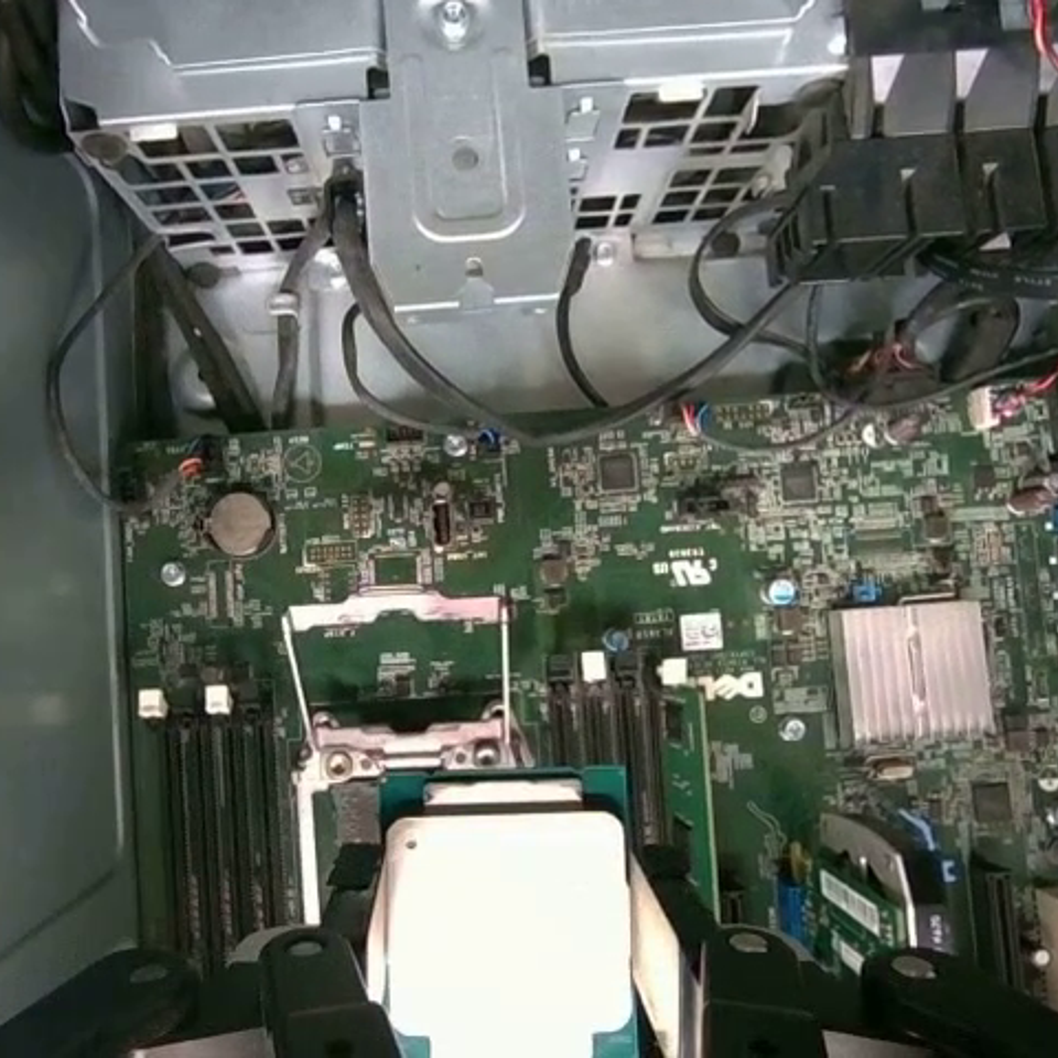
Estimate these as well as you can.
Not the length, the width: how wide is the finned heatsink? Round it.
0.05m

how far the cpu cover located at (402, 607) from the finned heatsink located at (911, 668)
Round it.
0.16m

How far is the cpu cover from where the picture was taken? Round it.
0.28m

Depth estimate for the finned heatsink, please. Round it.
0.27m

